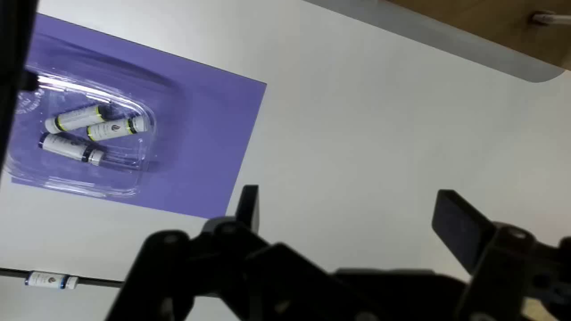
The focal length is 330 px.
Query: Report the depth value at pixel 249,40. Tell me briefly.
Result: In this image, the depth of pixel 249,40 is roughly 439 mm.
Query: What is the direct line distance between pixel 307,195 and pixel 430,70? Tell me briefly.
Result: A straight line from pixel 307,195 to pixel 430,70 would be 281 mm long.
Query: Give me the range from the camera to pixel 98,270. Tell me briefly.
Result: In this image, the depth of pixel 98,270 is roughly 611 mm.
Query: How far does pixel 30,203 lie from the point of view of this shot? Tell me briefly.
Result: From where the picture was taken, pixel 30,203 is about 521 mm away.
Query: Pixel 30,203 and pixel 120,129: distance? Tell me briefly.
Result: The distance separating pixel 30,203 and pixel 120,129 is roughly 224 mm.
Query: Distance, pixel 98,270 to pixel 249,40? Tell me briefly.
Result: The vector from pixel 98,270 to pixel 249,40 has a length of 503 mm.
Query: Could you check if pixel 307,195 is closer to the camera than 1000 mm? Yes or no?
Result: yes
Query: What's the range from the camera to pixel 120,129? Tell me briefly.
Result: Along the camera's viewing axis, pixel 120,129 is 447 mm out.
